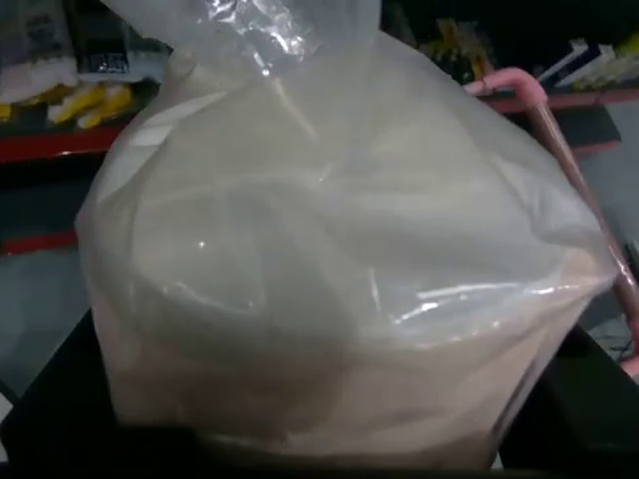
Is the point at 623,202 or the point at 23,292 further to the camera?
the point at 623,202

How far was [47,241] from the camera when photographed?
3.161 feet

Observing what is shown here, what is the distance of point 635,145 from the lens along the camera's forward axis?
7.298 feet

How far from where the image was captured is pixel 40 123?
0.648m

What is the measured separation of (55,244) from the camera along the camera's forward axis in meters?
0.980

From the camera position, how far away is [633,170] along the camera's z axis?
7.148ft

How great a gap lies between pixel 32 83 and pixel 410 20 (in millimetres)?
827

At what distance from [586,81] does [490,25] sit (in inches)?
11.45

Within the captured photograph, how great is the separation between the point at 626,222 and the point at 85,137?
224.0 centimetres

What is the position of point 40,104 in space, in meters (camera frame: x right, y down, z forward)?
(-0.442, -0.214, 0.647)

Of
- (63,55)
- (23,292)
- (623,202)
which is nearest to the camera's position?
(63,55)

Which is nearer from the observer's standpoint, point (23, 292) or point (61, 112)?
point (61, 112)

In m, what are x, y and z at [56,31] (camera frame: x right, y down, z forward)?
(-0.398, -0.316, 0.621)

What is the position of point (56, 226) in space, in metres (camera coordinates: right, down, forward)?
(-0.611, -0.029, 0.955)

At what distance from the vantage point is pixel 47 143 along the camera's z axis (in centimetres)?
65.8

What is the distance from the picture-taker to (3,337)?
3.054ft

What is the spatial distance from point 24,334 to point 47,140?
21.41 inches

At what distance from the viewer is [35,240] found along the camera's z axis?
94.4 centimetres

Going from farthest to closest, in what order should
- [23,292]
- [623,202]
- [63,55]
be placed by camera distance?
[623,202], [23,292], [63,55]

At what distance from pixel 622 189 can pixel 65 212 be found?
2280mm

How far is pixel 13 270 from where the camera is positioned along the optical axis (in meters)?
0.967

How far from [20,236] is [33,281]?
122 millimetres
